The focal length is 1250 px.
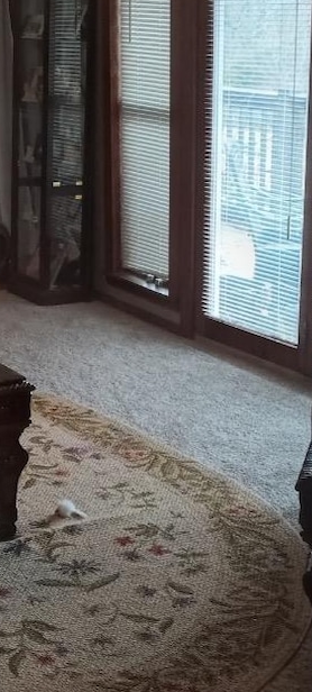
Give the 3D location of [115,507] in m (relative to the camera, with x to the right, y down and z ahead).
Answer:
(-0.13, 0.52, 4.06)

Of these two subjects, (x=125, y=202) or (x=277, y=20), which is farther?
(x=125, y=202)

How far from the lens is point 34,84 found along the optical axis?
6810 millimetres

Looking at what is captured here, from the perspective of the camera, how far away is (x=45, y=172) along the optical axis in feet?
22.3

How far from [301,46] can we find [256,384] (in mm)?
1419

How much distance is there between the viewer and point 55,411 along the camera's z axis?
498 centimetres

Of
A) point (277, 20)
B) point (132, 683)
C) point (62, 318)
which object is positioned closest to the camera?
point (132, 683)

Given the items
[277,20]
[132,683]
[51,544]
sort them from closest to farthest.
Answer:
[132,683] < [51,544] < [277,20]

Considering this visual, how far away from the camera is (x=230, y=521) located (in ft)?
13.0

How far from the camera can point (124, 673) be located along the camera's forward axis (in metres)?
3.07

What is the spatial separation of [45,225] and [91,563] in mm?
3431

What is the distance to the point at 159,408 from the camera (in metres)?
5.07

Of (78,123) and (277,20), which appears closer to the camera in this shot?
(277,20)

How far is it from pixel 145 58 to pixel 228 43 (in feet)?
2.34

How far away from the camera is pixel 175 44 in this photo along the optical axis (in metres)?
5.94

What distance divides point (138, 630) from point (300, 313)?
241cm

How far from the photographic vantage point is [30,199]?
7.03 metres

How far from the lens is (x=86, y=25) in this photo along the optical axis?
6501 millimetres

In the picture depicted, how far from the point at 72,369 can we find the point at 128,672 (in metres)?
2.64

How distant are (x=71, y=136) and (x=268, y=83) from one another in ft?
5.19

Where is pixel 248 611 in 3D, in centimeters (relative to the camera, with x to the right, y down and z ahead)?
(25, 72, 340)

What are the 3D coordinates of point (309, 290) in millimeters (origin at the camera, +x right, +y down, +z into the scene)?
(647, -234, 5358)

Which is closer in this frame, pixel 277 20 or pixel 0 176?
pixel 277 20
